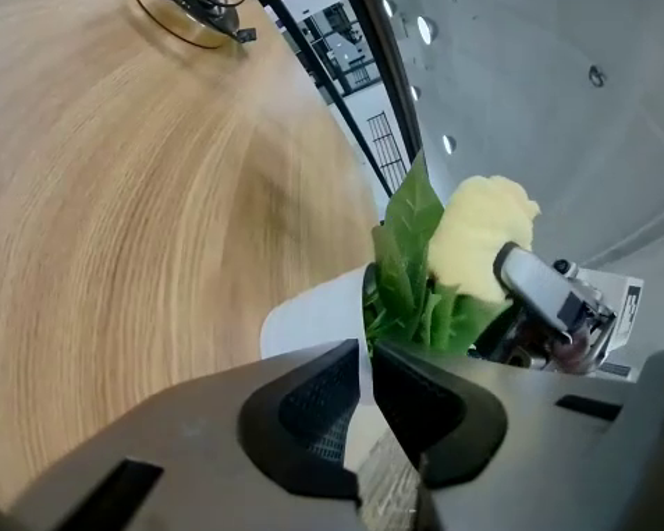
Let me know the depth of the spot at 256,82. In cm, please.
22.6
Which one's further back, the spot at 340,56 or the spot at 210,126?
spot at 340,56
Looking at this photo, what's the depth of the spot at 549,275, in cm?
8.6
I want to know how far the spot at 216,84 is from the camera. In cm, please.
16.3
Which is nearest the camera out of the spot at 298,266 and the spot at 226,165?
spot at 226,165
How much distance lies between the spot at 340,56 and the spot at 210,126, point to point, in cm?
826.6
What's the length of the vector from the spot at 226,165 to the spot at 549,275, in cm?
25.9
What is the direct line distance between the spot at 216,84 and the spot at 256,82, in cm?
9.3
